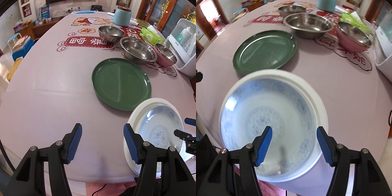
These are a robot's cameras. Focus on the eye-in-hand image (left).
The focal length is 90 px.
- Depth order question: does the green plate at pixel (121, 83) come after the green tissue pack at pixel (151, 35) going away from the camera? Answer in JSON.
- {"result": false}
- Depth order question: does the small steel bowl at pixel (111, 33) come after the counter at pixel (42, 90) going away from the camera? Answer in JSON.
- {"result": true}
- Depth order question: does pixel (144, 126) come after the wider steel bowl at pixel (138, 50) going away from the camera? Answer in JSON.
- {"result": false}
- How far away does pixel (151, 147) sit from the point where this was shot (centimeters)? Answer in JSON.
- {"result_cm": 6.4}
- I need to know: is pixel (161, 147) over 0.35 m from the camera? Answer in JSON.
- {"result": false}
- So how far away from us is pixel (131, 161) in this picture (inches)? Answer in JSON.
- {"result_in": 6.2}
